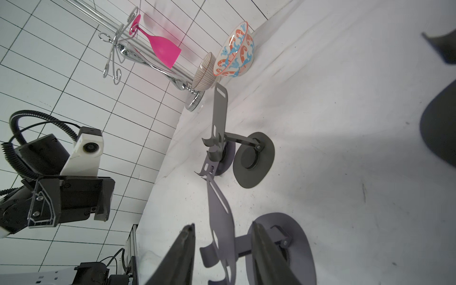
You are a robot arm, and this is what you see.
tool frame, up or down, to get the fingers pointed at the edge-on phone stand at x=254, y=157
Down

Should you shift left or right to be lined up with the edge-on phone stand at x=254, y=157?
Right

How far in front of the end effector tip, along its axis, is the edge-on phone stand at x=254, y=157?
14.4 centimeters

